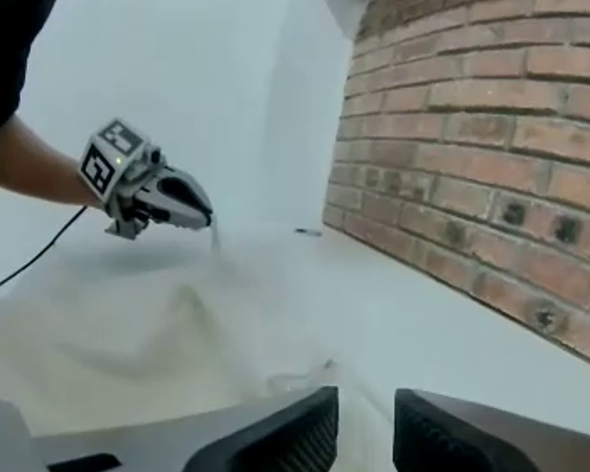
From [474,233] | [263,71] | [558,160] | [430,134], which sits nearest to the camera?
[558,160]

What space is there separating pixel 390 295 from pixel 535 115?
33.9 cm

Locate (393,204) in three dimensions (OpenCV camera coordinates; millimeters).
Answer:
(198, -68, 491)

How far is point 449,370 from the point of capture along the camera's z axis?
0.622 ft

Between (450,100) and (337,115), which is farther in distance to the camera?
(337,115)

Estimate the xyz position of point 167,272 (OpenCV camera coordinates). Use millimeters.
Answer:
(-191, 50, 376)

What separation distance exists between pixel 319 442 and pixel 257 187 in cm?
64.5

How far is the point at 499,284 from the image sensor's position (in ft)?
0.932

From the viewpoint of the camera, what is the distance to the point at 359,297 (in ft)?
1.083

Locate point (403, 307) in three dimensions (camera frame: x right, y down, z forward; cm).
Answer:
(14.2, 9.5, 30.6)

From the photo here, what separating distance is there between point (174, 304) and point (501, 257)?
1.446ft

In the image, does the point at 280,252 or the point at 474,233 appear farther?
the point at 280,252

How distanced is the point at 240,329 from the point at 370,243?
1.271ft

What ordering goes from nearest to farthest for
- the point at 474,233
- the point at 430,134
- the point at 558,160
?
the point at 558,160
the point at 474,233
the point at 430,134

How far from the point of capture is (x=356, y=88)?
24.16 inches

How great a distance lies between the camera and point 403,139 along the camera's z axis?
0.468 metres

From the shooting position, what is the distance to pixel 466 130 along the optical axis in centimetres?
34.1

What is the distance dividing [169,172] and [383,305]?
36.7cm

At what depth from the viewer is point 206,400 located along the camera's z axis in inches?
6.49

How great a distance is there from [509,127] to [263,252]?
461 millimetres

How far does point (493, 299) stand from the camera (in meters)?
0.292

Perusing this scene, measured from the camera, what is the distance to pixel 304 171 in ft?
2.298

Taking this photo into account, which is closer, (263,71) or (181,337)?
(181,337)
